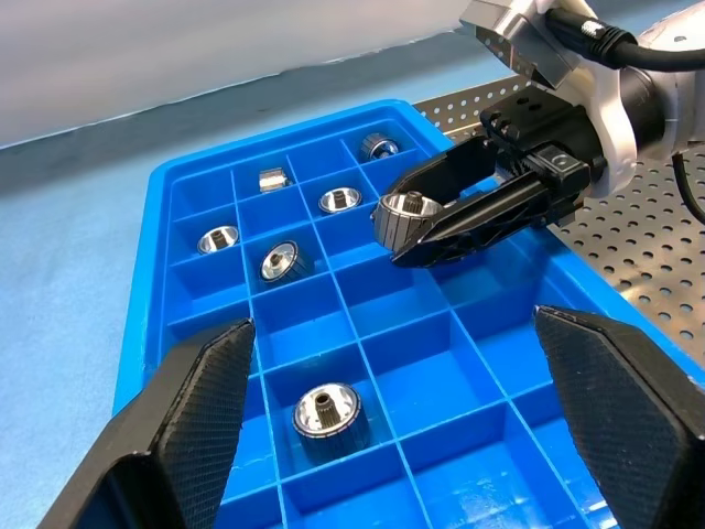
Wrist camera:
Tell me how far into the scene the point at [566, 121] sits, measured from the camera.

It's roughly 0.197 meters from the lens.

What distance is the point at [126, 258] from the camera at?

Looks like 0.366 meters.

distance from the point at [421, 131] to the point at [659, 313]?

Around 0.202 meters.

